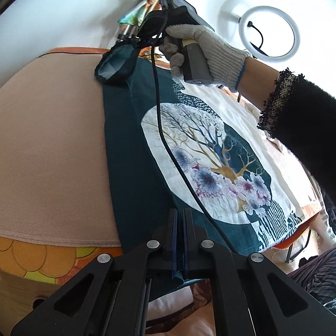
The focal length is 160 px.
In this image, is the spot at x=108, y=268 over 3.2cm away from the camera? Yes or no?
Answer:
Yes.
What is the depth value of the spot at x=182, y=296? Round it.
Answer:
Roughly 39cm.
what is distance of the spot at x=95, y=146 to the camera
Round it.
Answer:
Roughly 19cm.
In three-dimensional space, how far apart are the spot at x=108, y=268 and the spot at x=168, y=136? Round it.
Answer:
Roughly 22cm.
